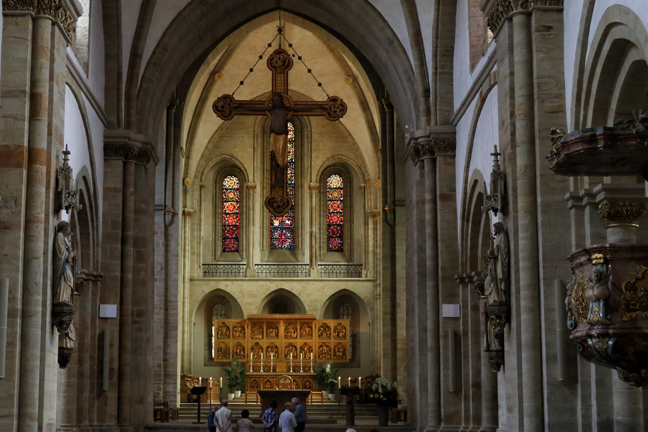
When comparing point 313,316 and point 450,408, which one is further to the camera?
point 313,316

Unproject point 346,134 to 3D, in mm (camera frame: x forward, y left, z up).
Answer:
(38223, -856, 3075)

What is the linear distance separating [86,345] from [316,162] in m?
19.9

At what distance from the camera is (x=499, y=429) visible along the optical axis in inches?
578

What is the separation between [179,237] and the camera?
34390 millimetres

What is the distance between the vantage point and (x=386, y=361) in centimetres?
3399

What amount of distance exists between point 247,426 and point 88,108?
23.0 ft

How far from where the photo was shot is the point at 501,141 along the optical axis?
14.1 meters

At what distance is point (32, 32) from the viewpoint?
13797 millimetres

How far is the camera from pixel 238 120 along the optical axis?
38.3m

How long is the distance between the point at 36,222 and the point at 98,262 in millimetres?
7073

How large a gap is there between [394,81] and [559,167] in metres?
13.9

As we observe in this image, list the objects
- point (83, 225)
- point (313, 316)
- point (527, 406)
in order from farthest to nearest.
point (313, 316), point (83, 225), point (527, 406)

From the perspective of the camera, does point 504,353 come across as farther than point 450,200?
No

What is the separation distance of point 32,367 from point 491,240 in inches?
280

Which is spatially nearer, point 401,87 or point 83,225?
point 83,225

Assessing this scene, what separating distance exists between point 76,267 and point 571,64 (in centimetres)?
802

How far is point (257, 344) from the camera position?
1377 inches

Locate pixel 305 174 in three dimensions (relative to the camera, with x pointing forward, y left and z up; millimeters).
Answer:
(38458, 728, 1591)

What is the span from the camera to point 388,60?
2322 cm

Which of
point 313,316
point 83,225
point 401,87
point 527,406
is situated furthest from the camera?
point 313,316

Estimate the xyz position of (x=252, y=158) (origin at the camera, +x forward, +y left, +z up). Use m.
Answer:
(38.32, 2.71, 2.20)

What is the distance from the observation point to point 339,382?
3439 centimetres
